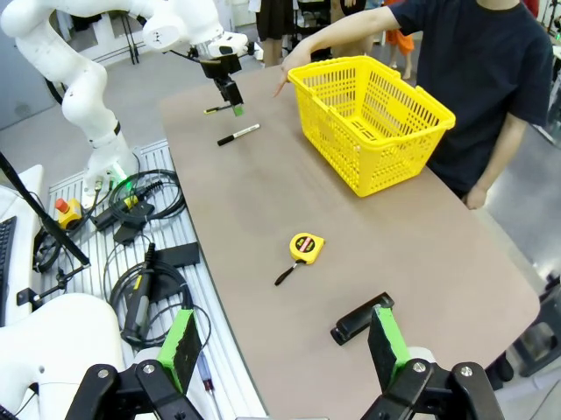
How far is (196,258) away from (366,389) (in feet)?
1.714

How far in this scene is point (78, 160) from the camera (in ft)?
7.624

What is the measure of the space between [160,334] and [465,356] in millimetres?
646

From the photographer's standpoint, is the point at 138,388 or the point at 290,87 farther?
the point at 290,87

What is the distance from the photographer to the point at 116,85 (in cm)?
313.4

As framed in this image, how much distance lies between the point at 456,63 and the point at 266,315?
74.6 centimetres

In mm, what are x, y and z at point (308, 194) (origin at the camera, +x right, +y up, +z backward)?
(64, 51, -722)

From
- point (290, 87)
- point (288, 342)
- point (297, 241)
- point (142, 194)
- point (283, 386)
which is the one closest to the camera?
point (283, 386)

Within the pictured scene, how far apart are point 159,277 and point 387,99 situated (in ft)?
2.434

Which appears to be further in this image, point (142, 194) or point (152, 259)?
point (142, 194)

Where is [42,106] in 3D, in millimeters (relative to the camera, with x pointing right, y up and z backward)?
(-2983, 1385, -2993)

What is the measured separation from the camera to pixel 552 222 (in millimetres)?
1706

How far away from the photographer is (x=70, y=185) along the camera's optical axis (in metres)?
1.007

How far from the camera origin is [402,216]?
67.2cm

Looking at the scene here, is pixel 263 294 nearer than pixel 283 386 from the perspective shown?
No

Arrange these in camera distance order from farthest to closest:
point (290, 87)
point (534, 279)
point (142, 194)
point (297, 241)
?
point (534, 279), point (290, 87), point (142, 194), point (297, 241)

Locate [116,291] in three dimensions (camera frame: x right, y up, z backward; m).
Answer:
(-0.422, -0.192, -0.722)

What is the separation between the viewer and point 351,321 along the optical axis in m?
0.491

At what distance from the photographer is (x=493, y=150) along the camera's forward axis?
740mm

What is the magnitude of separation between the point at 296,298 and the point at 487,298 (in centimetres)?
39.2

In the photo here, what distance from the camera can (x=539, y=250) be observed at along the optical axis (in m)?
1.579

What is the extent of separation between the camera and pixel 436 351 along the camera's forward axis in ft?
1.581

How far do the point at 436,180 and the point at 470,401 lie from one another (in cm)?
76.2
